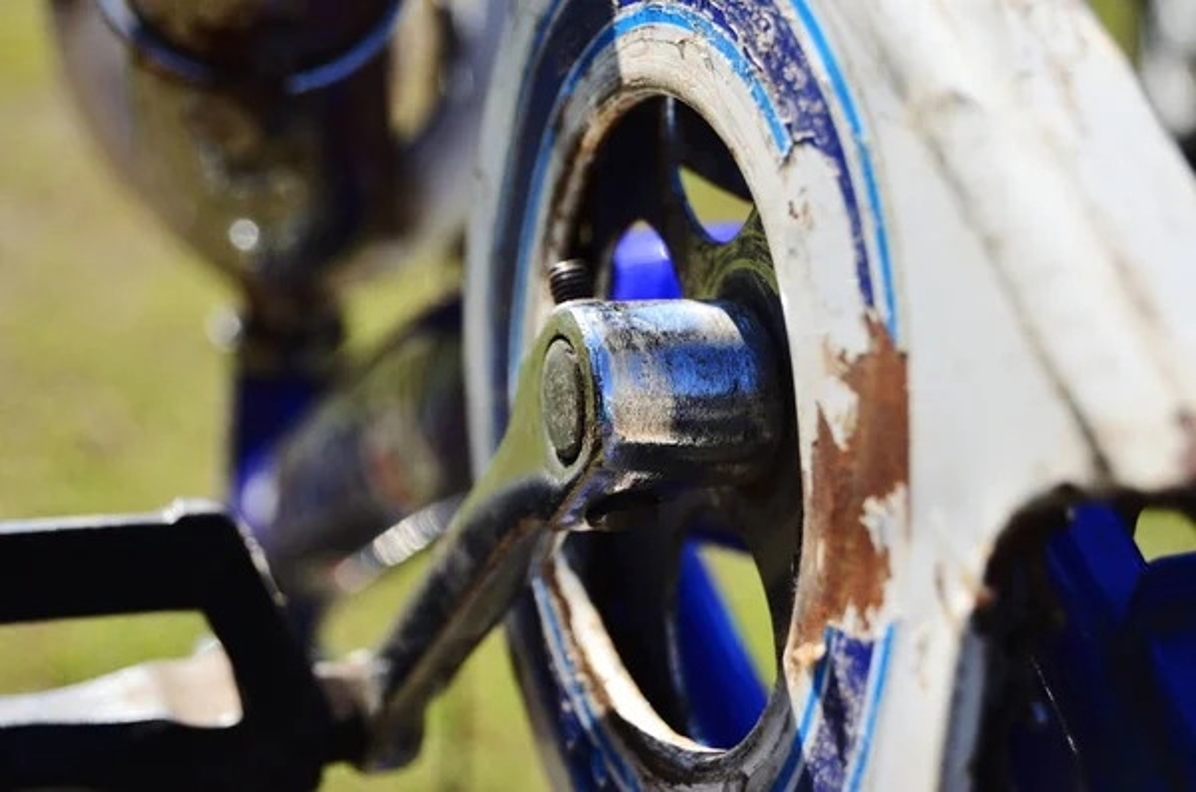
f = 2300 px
est. length of the crank bolt at (563, 401) (millimetres):
16
the crank bolt at (563, 401) observed depth (millimetres):
304
viewer distance to the chrome metal part at (624, 453) (millimetres):
293
